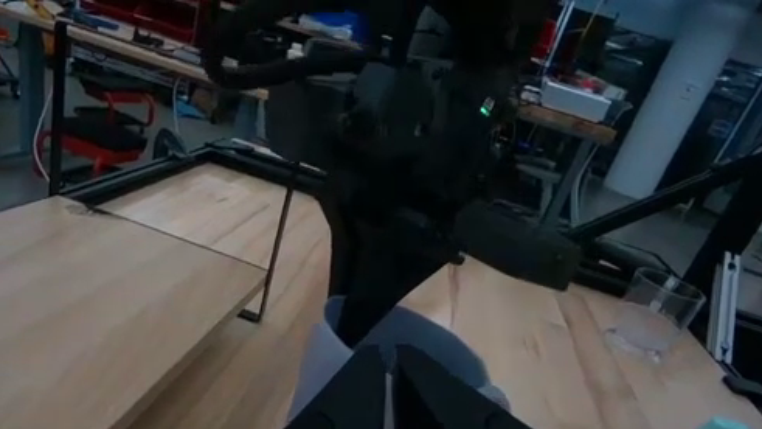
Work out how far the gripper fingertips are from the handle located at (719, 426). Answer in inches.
12.7 inches
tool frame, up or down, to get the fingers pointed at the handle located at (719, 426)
down
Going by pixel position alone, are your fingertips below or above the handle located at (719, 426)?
above
